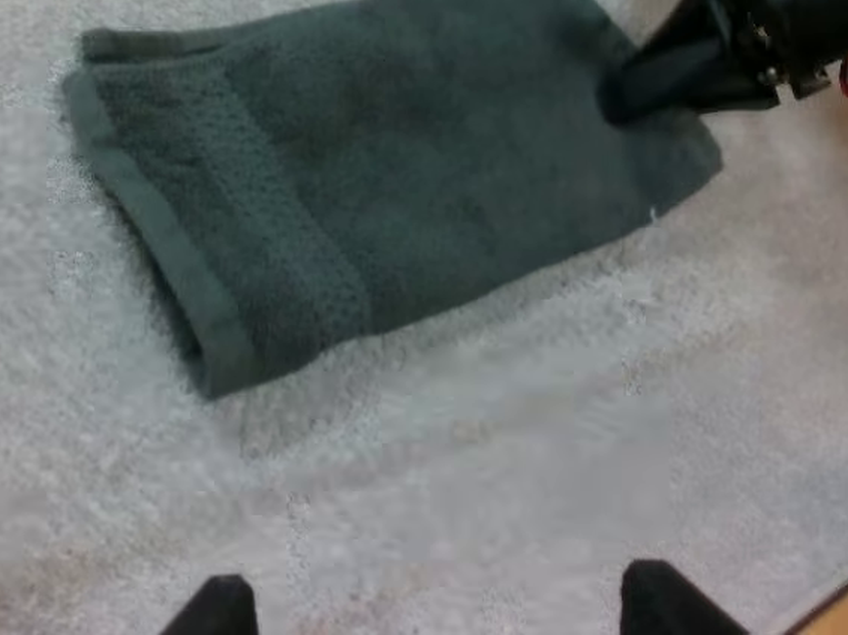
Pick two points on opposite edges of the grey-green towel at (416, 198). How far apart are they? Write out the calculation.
True span ~ 12.7 cm
Edge pixels: (340, 3), (458, 304)
Span in pixels = sqrt((458 - 340)**2 + (304 - 3)**2) = 323 px
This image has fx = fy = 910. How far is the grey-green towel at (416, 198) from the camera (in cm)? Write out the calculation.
Depth = focal length * true span / span in pixels = 910 * 12.7 / 323 = 35.8 cm
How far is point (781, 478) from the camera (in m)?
0.403
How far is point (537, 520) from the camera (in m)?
0.337
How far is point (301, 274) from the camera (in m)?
0.313
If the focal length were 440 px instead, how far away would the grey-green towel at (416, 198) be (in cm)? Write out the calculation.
Depth = focal length * true span / span in pixels = 440 * 12.7 / 323 = 17.3 cm
